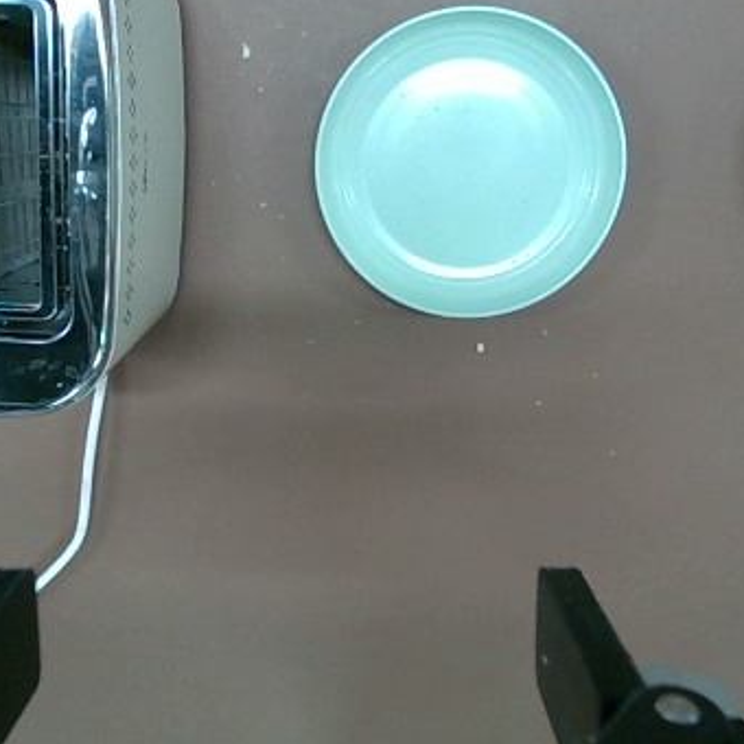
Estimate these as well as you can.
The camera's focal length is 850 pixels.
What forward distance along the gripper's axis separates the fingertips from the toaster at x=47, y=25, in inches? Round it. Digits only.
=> 9
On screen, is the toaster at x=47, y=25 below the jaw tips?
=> no
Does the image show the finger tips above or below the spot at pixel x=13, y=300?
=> below
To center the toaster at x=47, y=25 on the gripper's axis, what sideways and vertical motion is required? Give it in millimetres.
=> 122 to the left / 150 up
